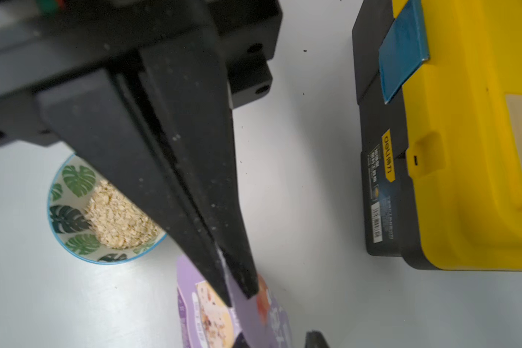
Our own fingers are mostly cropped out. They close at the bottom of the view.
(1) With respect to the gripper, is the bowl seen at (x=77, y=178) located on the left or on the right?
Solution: left
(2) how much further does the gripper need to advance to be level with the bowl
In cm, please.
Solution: 17.3 cm
